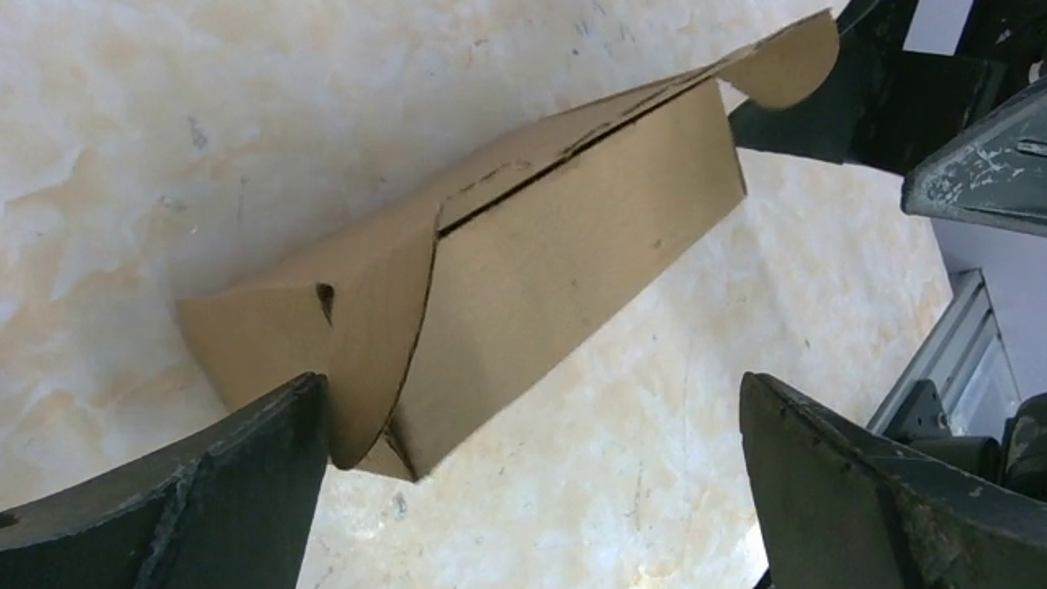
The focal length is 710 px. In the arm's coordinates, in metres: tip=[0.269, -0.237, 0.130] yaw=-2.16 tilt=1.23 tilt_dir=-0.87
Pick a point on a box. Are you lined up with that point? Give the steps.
Box: pixel (447, 298)
Spot straight below the gripper: (488, 398)
Gap right in the image ≈ -0.016 m
Gap up in the image ≈ 0.020 m
Image right, in the arm's axes = (cos(yaw), sin(yaw)) = (cos(-2.16), sin(-2.16)) = (-0.556, -0.831)
Image up, in the arm's axes = (-sin(yaw), cos(yaw)) = (0.831, -0.556)
Move = gap right × image right + gap up × image up = -0.016 × (-0.556, -0.831) + 0.020 × (0.831, -0.556) = (0.026, 0.002) m
Target = tip + move = (0.269, -0.237) + (0.026, 0.002) = (0.295, -0.235) m
Distance to move = √(0.026² + 0.002²) = 0.026 m
Lined up (within 0.02 m)? 0.026 ≥ 0.02, so no
